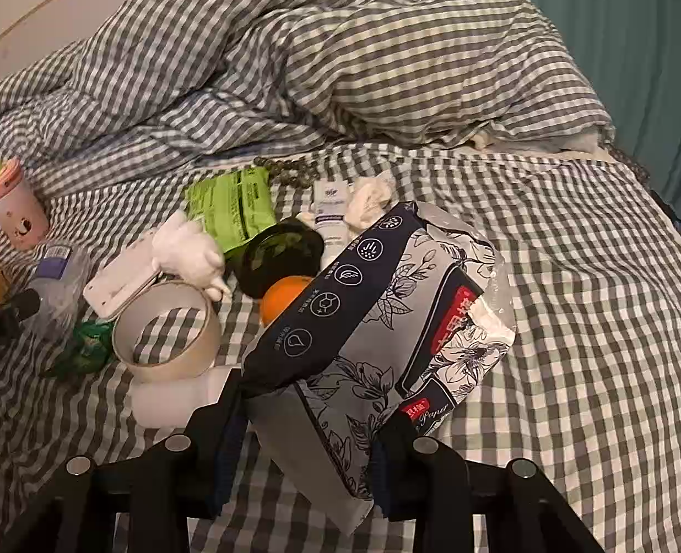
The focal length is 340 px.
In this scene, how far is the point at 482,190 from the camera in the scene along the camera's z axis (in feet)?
1.137

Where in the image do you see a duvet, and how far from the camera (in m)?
(313, 60), 0.327 m

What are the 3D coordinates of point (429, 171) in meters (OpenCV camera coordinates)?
(0.103, -0.119, 0.367)

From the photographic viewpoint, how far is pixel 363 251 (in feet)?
0.414

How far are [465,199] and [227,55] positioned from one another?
0.339 m

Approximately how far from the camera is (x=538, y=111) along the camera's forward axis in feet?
1.181

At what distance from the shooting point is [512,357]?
0.706 feet

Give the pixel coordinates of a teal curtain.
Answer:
(643, 43)

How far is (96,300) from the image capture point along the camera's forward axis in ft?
0.832

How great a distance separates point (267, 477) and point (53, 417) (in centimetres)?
19.2

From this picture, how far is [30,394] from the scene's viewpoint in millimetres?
197

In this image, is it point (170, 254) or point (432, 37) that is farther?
point (432, 37)

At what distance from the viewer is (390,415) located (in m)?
0.104

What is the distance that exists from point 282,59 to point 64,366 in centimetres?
40.3

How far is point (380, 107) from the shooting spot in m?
0.351

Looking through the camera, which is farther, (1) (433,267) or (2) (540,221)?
(2) (540,221)

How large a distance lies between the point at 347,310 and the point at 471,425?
0.412 ft

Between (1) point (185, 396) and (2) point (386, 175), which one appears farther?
(2) point (386, 175)

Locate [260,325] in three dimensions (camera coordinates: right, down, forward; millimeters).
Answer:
(-60, 36, 248)
